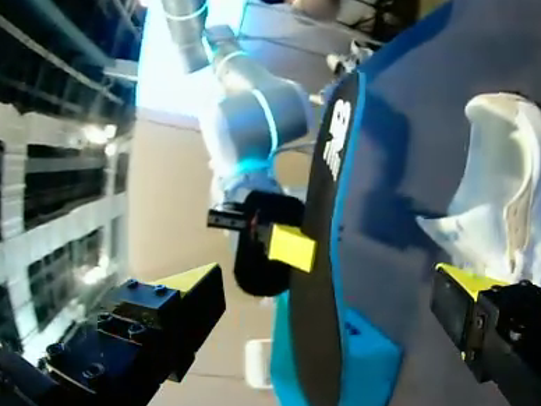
depth at the insole at pixel (321, 221): 0.19 m
measured distance the insole at pixel (321, 221) to the shoe at pixel (513, 179): 0.23 m
shallower of the spot at pixel (474, 288) and the shoe at pixel (513, 179): the spot at pixel (474, 288)
the spot at pixel (148, 221) z-depth: 2.46 m
depth of the spot at pixel (193, 374): 2.09 m
the spot at pixel (261, 313) compared to the spot at pixel (485, 282), nearer: the spot at pixel (485, 282)
distance from the spot at pixel (322, 45) to the spot at pixel (485, 282): 2.27 m
